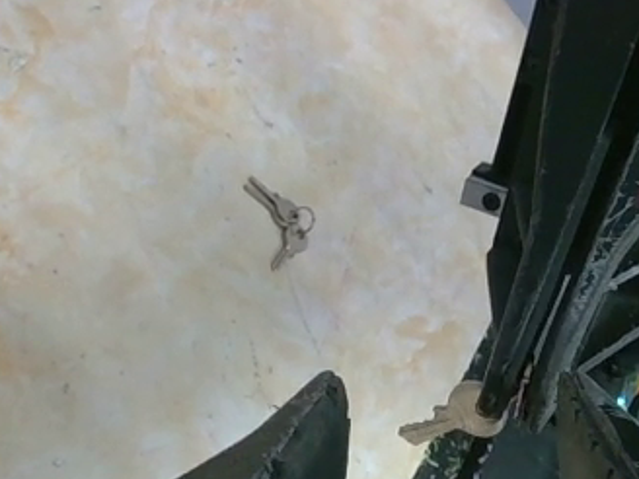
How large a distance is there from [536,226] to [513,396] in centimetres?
3.8

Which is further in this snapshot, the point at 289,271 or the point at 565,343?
the point at 289,271

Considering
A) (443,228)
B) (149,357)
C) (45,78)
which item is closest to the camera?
(149,357)

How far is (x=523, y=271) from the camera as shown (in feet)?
0.531

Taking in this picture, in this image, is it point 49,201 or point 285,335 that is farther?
point 285,335

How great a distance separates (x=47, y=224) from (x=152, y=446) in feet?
0.326

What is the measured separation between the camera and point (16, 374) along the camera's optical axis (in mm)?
294

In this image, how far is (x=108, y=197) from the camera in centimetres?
35.2

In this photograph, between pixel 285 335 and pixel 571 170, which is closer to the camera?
pixel 571 170

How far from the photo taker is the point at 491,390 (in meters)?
0.155

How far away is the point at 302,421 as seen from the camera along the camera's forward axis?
0.114 meters

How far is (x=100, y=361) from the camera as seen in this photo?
0.314 m

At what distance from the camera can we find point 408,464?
0.381 meters

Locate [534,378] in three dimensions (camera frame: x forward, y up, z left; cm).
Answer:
(15.4, -2.9, -4.5)

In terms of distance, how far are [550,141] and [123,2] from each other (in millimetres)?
296

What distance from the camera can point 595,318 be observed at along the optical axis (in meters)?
0.188

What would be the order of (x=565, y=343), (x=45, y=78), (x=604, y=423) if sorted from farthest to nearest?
(x=45, y=78), (x=565, y=343), (x=604, y=423)

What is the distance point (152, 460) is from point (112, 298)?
0.069m

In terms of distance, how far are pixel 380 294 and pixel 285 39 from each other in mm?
167

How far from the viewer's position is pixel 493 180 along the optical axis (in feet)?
0.758

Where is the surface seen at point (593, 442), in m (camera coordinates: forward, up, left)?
(0.102, -0.029, -0.039)

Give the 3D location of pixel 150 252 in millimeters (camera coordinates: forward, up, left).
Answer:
(351, -6, 72)

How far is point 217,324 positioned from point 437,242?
0.575 ft
